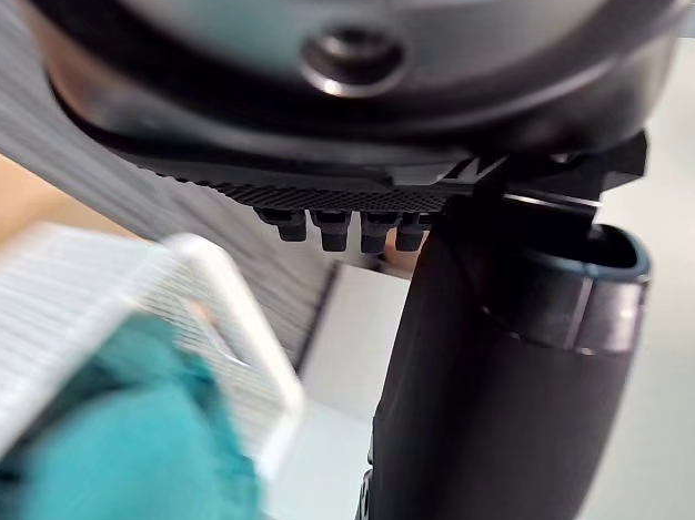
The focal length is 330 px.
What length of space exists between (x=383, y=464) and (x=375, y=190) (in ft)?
0.193

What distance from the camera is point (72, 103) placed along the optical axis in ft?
0.174

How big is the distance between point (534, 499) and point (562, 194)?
0.170ft

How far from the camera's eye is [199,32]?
0.042 meters

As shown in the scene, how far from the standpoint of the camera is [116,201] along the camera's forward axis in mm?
685

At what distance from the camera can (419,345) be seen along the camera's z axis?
0.199 ft

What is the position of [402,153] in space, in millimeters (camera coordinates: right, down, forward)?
(8, -16, 50)

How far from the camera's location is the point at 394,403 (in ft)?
0.226

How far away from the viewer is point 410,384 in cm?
6.3

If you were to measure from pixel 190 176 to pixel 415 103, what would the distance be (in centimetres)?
4.3

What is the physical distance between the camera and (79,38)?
42mm

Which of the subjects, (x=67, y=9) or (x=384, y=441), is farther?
(x=384, y=441)

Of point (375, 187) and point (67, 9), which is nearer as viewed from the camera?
point (67, 9)

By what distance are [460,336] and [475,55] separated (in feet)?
0.127

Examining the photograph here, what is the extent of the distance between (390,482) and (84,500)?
0.194 metres

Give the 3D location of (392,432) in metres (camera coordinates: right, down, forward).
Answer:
(0.010, 0.037, 0.069)

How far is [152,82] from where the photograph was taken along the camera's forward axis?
0.148 ft

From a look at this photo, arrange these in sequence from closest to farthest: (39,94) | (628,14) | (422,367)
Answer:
1. (628,14)
2. (422,367)
3. (39,94)

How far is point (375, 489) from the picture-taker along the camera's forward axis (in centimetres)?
7.4

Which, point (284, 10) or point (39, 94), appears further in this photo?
point (39, 94)

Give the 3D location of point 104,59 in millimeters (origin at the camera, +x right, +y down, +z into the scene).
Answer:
(-30, -25, 43)

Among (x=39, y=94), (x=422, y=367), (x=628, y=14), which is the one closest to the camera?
(x=628, y=14)
